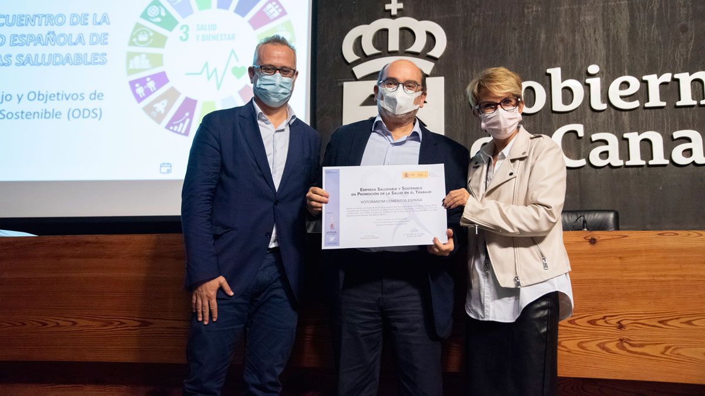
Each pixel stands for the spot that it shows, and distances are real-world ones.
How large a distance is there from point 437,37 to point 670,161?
1.67 meters

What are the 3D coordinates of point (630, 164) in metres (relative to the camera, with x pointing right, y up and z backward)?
(1.74, 0.21, -2.91)

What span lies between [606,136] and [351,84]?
5.52 feet

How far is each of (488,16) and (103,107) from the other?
99.9 inches

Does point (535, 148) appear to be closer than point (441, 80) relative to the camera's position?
Yes

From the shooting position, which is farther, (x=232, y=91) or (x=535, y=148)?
(x=232, y=91)

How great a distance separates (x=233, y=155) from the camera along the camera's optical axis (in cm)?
150

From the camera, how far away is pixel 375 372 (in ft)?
4.79

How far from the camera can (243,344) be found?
68.9 inches

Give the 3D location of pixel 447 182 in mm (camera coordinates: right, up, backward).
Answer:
(308, 49, -1497)

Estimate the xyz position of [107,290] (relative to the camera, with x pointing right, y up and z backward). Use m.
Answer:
(-0.97, -0.37, -1.84)

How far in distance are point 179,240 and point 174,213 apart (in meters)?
1.06

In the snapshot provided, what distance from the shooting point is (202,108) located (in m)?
2.80

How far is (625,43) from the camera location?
2.98 metres

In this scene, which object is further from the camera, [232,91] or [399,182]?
[232,91]

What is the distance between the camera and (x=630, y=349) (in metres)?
1.59

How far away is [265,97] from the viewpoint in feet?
5.13

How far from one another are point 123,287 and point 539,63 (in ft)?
9.04

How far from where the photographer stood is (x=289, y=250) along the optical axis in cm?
147

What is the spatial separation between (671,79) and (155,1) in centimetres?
327

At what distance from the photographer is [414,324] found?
55.4 inches
